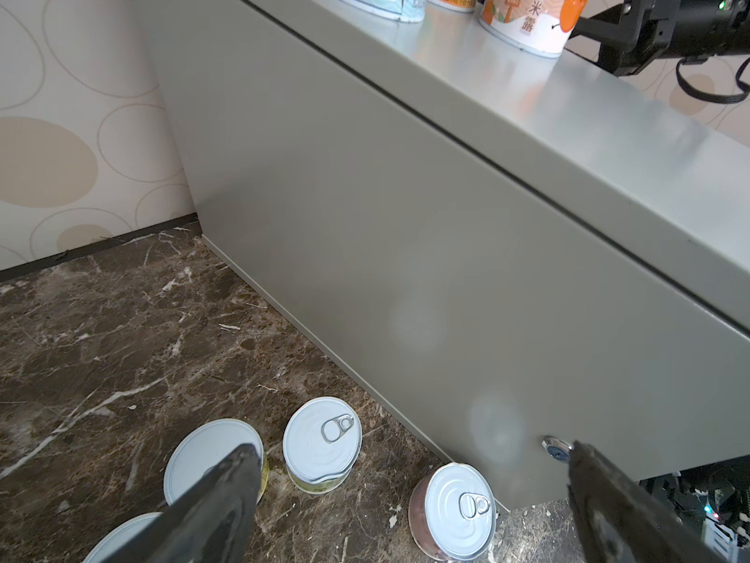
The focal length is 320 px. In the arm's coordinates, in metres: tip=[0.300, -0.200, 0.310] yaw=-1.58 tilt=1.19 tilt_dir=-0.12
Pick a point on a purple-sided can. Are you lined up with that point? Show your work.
Purple-sided can: at (460, 507)
Where the gripper would land if lowered vertically: (336, 540)
Offset right in the picture ≈ 0.113 m
Offset up in the picture ≈ 0.021 m
Picture right, in the arm's axes = (cos(yaw), sin(yaw)) = (cos(-1.58), sin(-1.58)) = (-0.009, -1.000)
Picture up, in the arm's axes = (-sin(yaw), cos(yaw)) = (1.000, -0.009)
Move = offset right * picture right + offset up * picture up = 0.113 * (-0.009, -1.000) + 0.021 * (1.000, -0.009) = (0.020, -0.113) m
New position = tip + move = (0.300, -0.200) + (0.020, -0.113) = (0.320, -0.313) m
Distance to move = sqrt(0.020^2 + (-0.113)^2) = 0.115 m
Lined up (within 0.02 m)? 0.115 >= 0.02, so no
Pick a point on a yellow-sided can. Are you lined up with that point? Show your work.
Yellow-sided can: at (193, 453)
Where the gripper would land if lowered vertically: (336, 540)
Offset right in the picture ≈ -0.136 m
Offset up in the picture ≈ 0.054 m
Picture right, in the arm's axes = (cos(yaw), sin(yaw)) = (cos(-1.58), sin(-1.58)) = (-0.009, -1.000)
Picture up, in the arm's axes = (-sin(yaw), cos(yaw)) = (1.000, -0.009)
Move = offset right * picture right + offset up * picture up = -0.136 * (-0.009, -1.000) + 0.054 * (1.000, -0.009) = (0.055, 0.136) m
New position = tip + move = (0.300, -0.200) + (0.055, 0.136) = (0.355, -0.064) m
Distance to move = sqrt(0.055^2 + 0.136^2) = 0.147 m
Lined up (within 0.02 m)? 0.147 >= 0.02, so no
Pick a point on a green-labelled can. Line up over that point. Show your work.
Green-labelled can: at (322, 441)
Where the gripper would land if lowered vertically: (336, 540)
Offset right in the picture ≈ -0.028 m
Offset up in the picture ≈ 0.069 m
Picture right, in the arm's axes = (cos(yaw), sin(yaw)) = (cos(-1.58), sin(-1.58)) = (-0.009, -1.000)
Picture up, in the arm's axes = (-sin(yaw), cos(yaw)) = (1.000, -0.009)
Move = offset right * picture right + offset up * picture up = -0.028 * (-0.009, -1.000) + 0.069 * (1.000, -0.009) = (0.069, 0.027) m
New position = tip + move = (0.300, -0.200) + (0.069, 0.027) = (0.369, -0.173) m
Distance to move = sqrt(0.069^2 + 0.027^2) = 0.074 m
Already lined up (within 0.02 m)? 0.074 >= 0.02, so no
